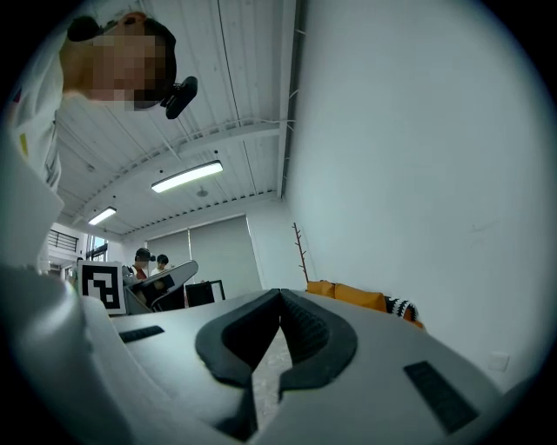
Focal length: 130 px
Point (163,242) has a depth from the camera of 3.2 metres.
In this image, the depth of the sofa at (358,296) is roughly 0.7 metres.
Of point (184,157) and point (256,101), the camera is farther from point (184,157).
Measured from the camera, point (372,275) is 0.8 metres away.
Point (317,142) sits 1.2 metres from the camera.
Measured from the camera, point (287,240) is 3.0 metres away.
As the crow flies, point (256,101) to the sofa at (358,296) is 2.2 metres.
